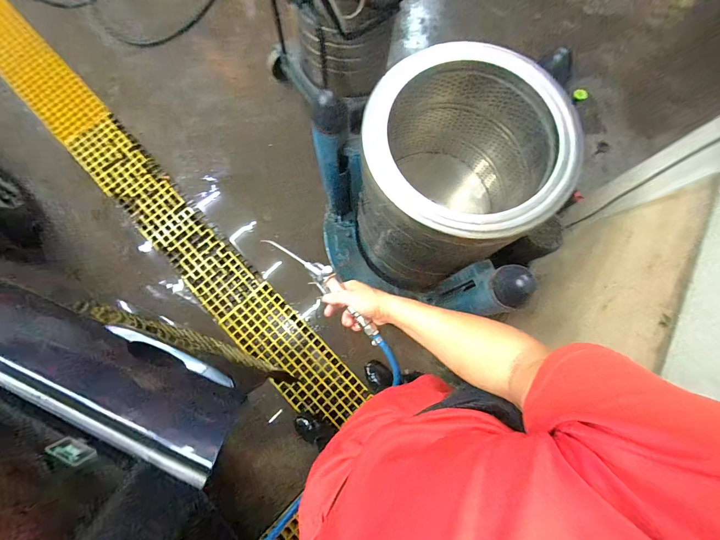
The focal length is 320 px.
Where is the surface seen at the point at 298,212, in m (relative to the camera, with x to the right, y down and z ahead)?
(-0.318, -0.298, 1.634)

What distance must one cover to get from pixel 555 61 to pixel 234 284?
1.40m

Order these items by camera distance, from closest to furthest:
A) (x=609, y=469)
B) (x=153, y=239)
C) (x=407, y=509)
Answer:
(x=609, y=469), (x=407, y=509), (x=153, y=239)

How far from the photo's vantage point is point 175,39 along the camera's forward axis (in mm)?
1711

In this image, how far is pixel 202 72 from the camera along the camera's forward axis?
71.27 inches

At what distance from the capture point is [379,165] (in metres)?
0.69

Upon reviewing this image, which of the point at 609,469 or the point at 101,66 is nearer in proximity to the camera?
the point at 609,469

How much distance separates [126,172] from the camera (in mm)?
1527

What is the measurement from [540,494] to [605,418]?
2.25 inches

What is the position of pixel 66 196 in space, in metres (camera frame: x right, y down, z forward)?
(-1.465, -0.369, 1.574)

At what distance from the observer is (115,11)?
1580 mm

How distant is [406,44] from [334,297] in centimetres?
214.7

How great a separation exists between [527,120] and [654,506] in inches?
36.02

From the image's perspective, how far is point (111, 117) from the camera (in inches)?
62.39

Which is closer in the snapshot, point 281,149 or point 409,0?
point 281,149

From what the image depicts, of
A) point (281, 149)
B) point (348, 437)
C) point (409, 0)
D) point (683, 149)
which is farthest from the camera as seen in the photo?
point (409, 0)

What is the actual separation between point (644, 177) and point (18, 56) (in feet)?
8.90

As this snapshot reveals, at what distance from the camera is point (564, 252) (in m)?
0.96

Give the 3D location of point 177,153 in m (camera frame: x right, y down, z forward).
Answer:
(-0.875, -0.556, 1.508)

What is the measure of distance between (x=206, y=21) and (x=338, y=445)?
2.19m

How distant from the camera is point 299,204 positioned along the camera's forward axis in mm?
1639

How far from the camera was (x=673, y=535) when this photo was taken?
5.19 inches

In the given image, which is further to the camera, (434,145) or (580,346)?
(434,145)
